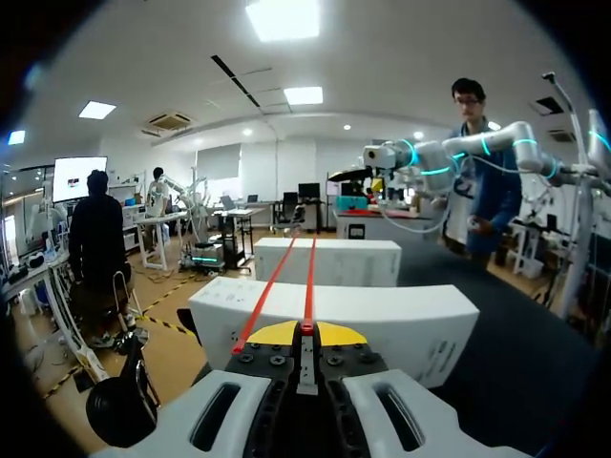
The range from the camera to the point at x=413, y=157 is 0.57 metres.
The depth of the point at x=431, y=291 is 0.18 metres.
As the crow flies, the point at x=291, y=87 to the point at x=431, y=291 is 3.26 metres.
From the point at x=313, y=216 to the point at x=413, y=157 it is 4.60 metres.
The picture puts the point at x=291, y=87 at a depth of 2.45 metres.
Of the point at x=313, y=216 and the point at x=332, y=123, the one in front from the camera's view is the point at x=332, y=123.
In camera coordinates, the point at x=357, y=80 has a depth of 2.21 metres.
